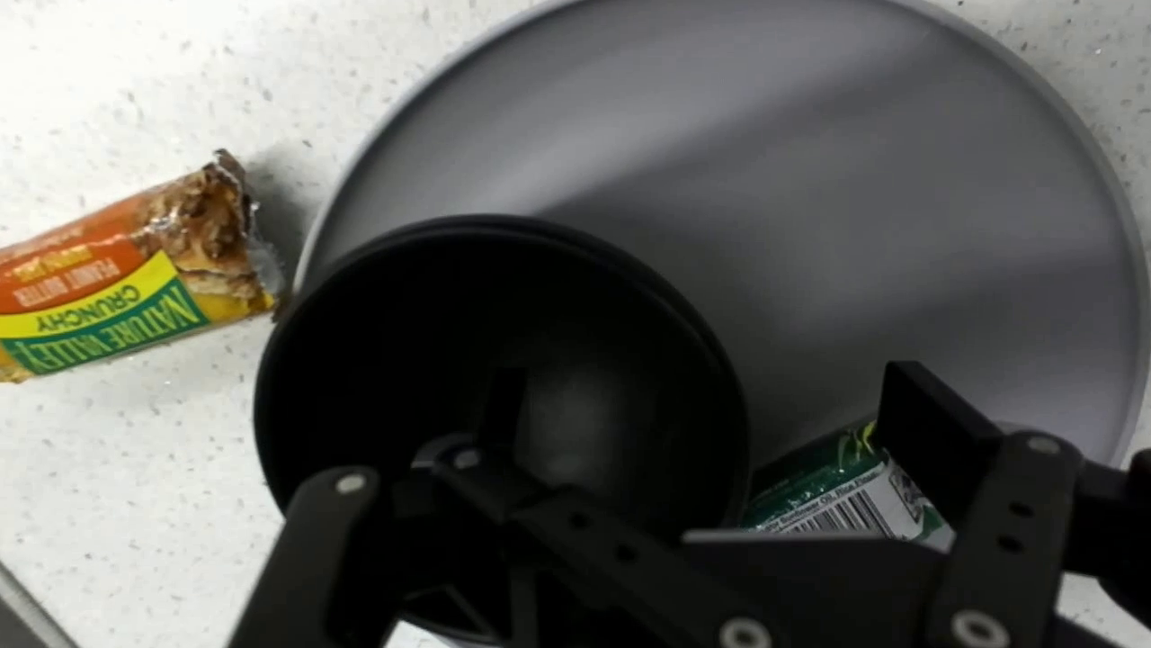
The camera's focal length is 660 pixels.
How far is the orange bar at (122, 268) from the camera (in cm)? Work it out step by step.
Actual size ≈ 4.2 cm
Opposite edges: (104, 208), (147, 347)
Size in pixels = √((147 − 104)² + (347 − 208)²) = 145 px
Depth = focal length × actual size ÷ size in pixels = 660 × 4.2 ÷ 145 = 19.1 cm
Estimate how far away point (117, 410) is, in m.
0.24
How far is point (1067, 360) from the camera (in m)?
0.21
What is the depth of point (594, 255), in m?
0.14
